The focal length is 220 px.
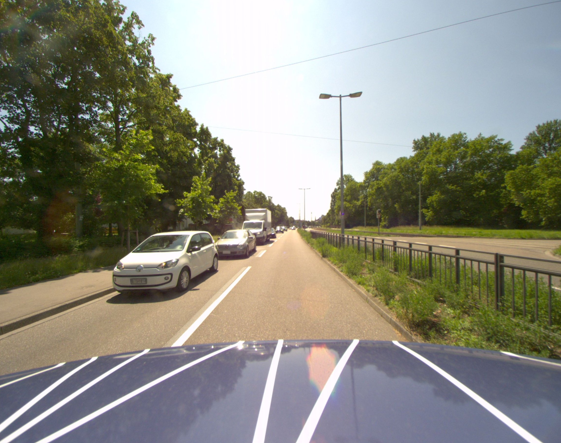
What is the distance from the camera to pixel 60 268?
7.20 meters

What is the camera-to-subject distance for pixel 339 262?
735cm

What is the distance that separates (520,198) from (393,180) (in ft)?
90.5

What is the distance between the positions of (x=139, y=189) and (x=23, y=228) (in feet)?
228

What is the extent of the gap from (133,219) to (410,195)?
63.7m

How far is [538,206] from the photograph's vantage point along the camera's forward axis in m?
35.1

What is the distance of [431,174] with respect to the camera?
2179 inches

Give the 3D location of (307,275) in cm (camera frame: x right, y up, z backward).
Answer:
(89, -181, -736)

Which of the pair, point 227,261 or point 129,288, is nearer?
point 129,288

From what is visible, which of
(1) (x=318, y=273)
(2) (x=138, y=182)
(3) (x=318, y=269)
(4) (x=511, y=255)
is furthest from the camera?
(4) (x=511, y=255)

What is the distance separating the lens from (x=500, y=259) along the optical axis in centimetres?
1024

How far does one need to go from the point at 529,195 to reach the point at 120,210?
169ft

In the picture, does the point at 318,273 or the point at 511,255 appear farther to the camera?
the point at 511,255

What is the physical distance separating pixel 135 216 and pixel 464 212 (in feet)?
205

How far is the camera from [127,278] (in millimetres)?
4871

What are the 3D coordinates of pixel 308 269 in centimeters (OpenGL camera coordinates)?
(103, -183, -832)

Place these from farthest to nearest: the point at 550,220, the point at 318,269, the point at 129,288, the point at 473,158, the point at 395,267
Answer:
the point at 473,158 > the point at 550,220 > the point at 318,269 > the point at 395,267 > the point at 129,288

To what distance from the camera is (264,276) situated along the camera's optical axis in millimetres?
7458

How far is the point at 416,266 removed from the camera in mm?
5163

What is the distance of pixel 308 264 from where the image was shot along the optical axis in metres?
9.60

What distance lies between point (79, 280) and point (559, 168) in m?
57.3

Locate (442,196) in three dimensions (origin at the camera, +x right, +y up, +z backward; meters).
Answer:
(36.37, 5.66, -50.35)

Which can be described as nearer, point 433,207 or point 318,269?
point 318,269
